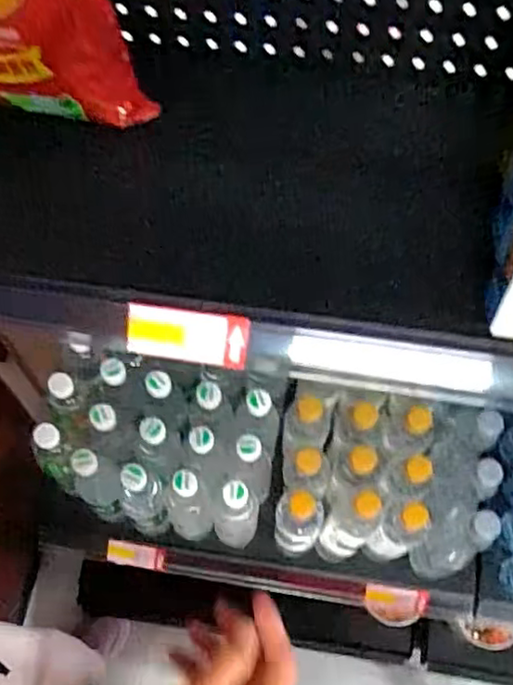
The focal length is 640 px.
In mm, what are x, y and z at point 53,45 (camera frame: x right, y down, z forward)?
(-152, -208, 512)

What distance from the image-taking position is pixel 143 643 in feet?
3.95

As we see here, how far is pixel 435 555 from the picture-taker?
2.819 feet

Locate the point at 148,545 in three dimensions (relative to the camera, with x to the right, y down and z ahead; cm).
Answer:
(-17.3, 33.5, 97.7)

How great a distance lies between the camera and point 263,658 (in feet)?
1.27

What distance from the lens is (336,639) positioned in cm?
118.7

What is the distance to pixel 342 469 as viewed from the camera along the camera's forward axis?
88.4 centimetres

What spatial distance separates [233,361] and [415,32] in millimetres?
320

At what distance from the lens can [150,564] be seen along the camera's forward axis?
97.2 cm

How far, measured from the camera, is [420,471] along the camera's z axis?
83.9 centimetres

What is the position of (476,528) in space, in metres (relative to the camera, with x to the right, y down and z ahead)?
(0.258, 0.230, 0.751)

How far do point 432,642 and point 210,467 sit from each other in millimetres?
687

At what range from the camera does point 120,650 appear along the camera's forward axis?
119.9cm

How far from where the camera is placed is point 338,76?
0.65m
